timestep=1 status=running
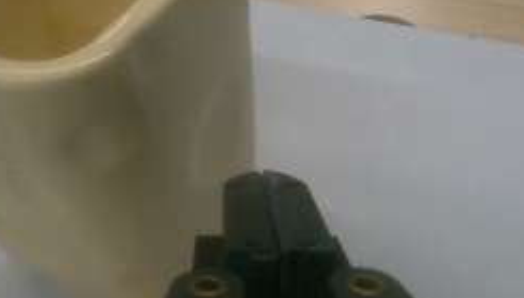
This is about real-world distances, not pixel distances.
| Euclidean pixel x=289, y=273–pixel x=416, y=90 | 19 cm |
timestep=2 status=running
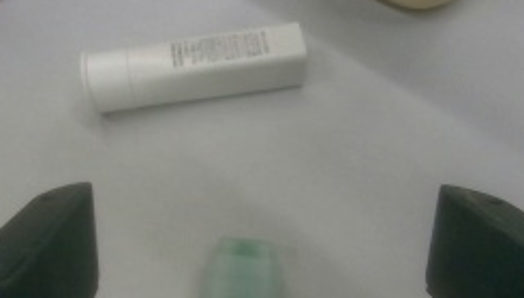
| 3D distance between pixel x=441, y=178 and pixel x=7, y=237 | 15 cm |
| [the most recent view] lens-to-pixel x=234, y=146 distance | 19 cm |
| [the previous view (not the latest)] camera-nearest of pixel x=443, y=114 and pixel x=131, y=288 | Pixel x=131, y=288 |
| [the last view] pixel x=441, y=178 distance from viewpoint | 18 cm |
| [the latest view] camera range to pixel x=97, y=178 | 18 cm |
